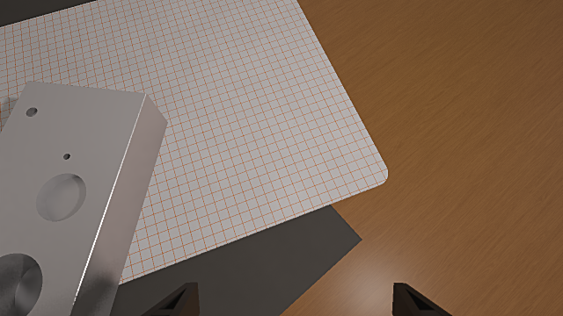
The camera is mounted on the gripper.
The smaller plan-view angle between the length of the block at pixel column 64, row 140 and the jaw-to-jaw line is 82 deg.
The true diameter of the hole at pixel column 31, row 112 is 1 cm.
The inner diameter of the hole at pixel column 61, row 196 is 4 cm.
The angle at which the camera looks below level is 68 deg.
